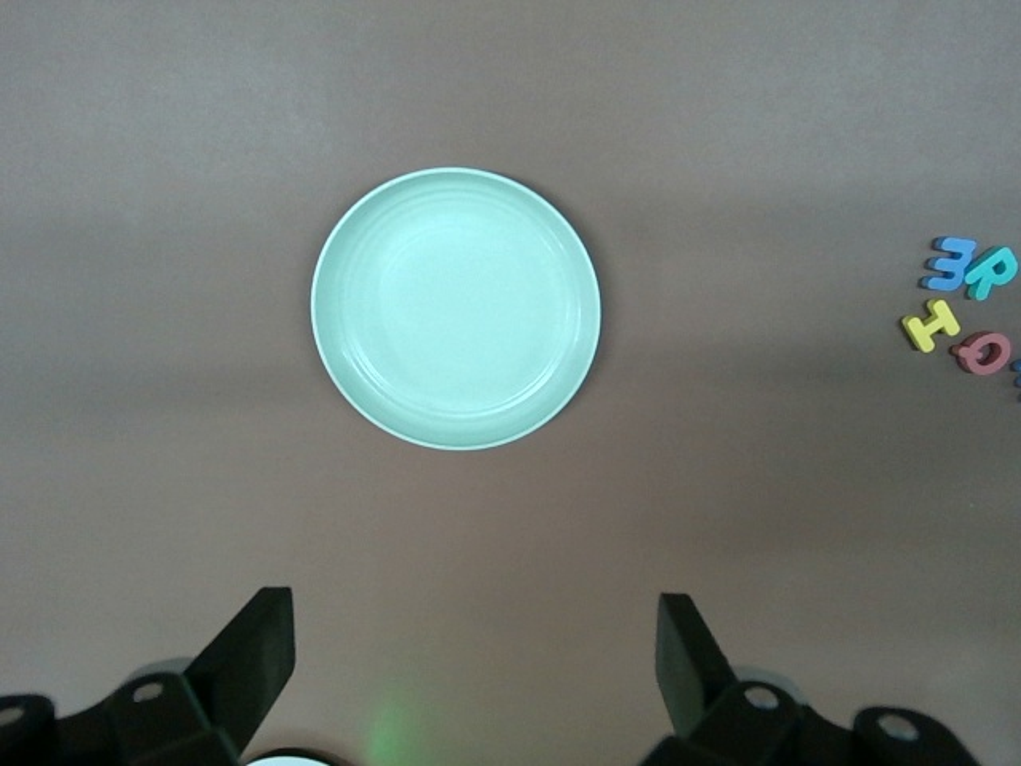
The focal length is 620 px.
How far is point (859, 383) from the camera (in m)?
0.473
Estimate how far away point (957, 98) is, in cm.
40.1
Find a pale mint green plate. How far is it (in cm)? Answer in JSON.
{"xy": [455, 288], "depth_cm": 44.1}
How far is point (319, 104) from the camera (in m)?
0.401
